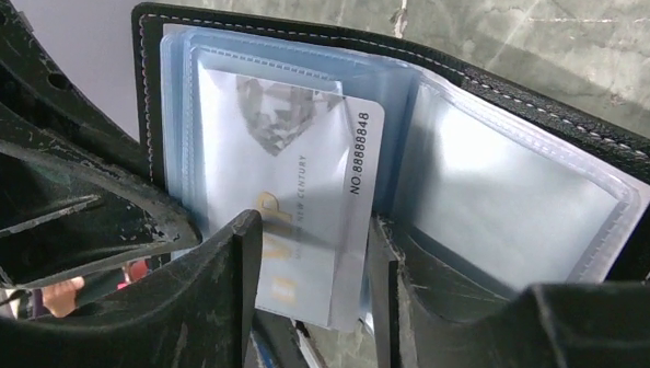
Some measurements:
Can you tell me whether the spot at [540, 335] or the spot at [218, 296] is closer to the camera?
The spot at [540, 335] is nearer the lens.
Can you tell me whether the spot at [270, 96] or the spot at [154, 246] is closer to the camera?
The spot at [270, 96] is nearer the lens.
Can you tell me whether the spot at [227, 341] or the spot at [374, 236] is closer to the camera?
The spot at [227, 341] is nearer the lens.
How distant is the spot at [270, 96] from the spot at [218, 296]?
About 2.2 inches apart.
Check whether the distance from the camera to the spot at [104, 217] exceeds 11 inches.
No.
